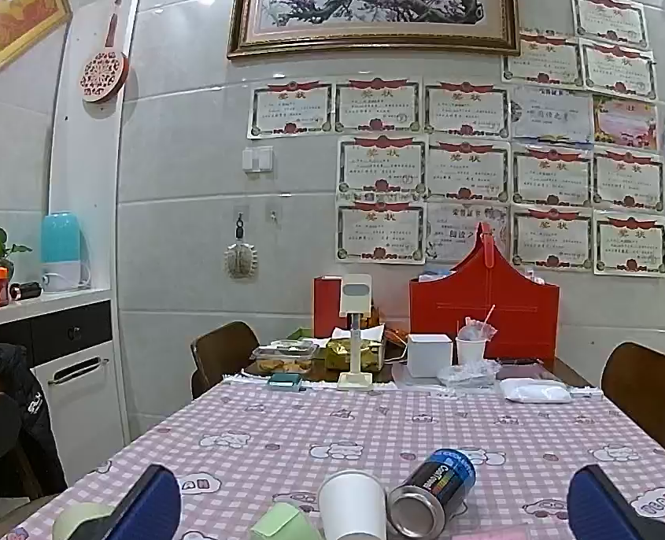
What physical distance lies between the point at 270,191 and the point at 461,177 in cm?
60.9

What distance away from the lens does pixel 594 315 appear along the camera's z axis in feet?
4.56

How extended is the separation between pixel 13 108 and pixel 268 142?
3.312ft

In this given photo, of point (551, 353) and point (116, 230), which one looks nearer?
point (551, 353)

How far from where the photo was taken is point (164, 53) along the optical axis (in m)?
1.63

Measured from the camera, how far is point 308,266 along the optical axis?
5.105 feet

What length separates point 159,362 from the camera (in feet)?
5.49

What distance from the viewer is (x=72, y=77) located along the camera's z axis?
5.478 ft

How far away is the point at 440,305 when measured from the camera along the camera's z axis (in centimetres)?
127.8

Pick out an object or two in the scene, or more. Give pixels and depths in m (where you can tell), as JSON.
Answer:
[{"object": "red bag", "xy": [481, 308]}, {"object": "white paper cup", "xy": [352, 519], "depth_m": 0.394}, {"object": "blue can", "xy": [434, 493], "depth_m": 0.427}]

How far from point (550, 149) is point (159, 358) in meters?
1.51

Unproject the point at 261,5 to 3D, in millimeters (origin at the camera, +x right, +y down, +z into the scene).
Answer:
(-265, -946, 1541)

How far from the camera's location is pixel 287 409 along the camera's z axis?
0.85 m

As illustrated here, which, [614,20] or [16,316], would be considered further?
[614,20]

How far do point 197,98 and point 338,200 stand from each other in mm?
641

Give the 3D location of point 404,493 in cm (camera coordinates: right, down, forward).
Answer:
(6.9, 21.8, 43.7)

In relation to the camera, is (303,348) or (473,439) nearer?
(473,439)

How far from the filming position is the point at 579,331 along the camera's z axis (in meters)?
1.40
